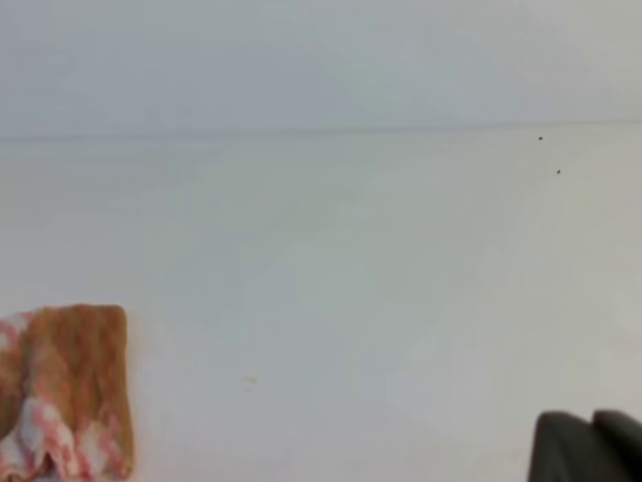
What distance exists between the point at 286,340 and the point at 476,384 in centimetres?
9.8

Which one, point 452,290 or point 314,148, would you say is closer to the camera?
point 452,290

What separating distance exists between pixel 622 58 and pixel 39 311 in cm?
49.3

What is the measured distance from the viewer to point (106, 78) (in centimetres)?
55.0

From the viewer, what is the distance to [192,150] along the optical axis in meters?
0.55

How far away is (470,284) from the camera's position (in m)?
0.43

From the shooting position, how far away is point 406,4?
56.2 centimetres

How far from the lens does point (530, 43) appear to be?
0.59 m

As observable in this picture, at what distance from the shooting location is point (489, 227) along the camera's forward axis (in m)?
0.49

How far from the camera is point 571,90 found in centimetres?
62.1

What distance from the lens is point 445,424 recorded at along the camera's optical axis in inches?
13.38

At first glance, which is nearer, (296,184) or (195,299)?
(195,299)

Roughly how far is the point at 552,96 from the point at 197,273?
35.5 cm

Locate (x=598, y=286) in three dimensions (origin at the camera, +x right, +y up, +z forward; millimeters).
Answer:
(162, -27, 439)

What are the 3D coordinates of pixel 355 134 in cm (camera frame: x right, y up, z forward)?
(2.7, 8.5, 59.1)

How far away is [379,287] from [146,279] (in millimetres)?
135

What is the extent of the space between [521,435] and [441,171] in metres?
0.25

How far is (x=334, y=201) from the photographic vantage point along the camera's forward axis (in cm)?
50.2

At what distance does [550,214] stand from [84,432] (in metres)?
0.34

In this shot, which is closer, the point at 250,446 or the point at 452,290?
the point at 250,446

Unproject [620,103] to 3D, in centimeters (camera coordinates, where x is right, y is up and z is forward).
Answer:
(24.9, 11.4, 63.4)

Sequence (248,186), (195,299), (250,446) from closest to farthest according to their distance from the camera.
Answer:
(250,446) → (195,299) → (248,186)

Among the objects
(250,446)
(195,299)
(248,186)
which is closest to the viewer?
(250,446)
